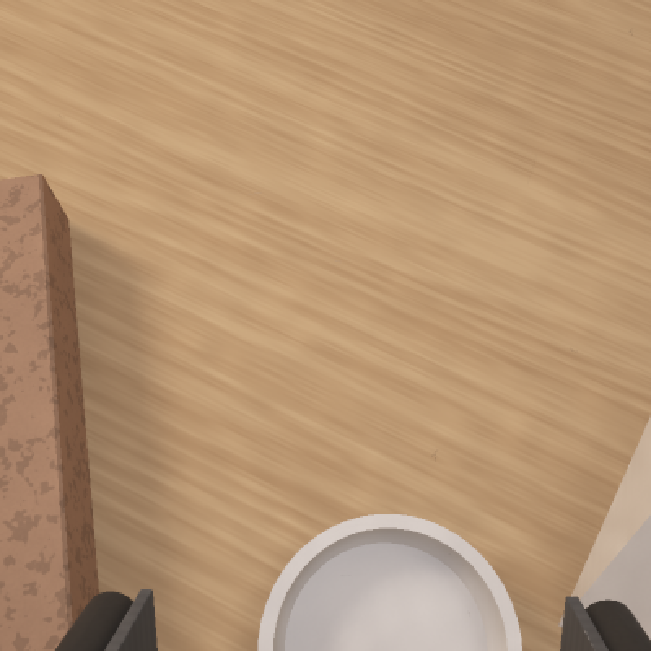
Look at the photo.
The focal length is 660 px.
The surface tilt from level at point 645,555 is 47°.
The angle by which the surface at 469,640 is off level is 0°.
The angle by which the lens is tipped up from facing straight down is 26°.
